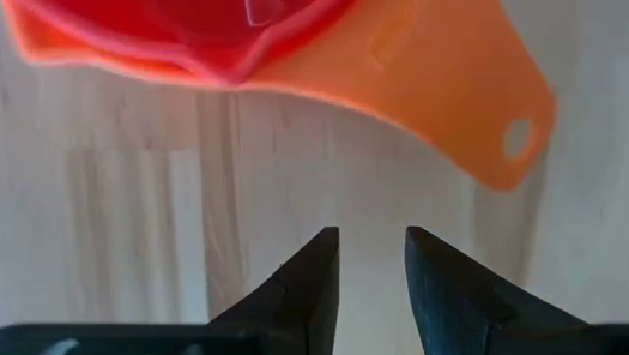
### quick q: the spot at pixel column 452, row 241 farther from cam than the spot at pixel column 265, row 286? (Y/N)
Y.

### The spot at pixel column 578, row 1 is how far from the camera (centimeters)?
Its depth is about 13.3 cm.

### Now find how far the spot at pixel column 161, row 91 is from the spot at pixel column 397, row 271. In centimeters, please.
Approximately 9.9 cm.

### Depth estimate for the spot at pixel column 161, row 91, please. In centimeters, please.
Roughly 12.5 cm from the viewpoint.

### How much distance separates the camera from the spot at pixel column 599, row 35 (centimeters)?
Close to 13.5 cm.

### How far does the spot at pixel column 596, row 41 lie from the point of view of this shot (centimeters)?
Estimated at 13.5 cm.

